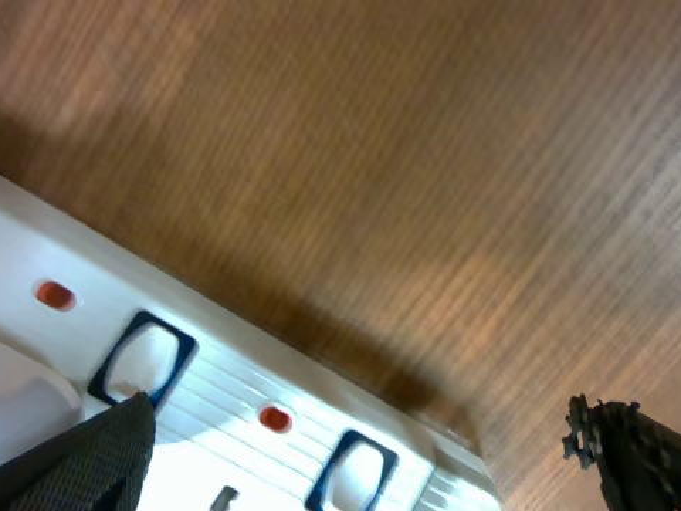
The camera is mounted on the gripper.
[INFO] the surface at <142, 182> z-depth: 12 cm
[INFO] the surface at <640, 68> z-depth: 11 cm
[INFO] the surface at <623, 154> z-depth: 11 cm
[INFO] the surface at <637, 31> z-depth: 10 cm
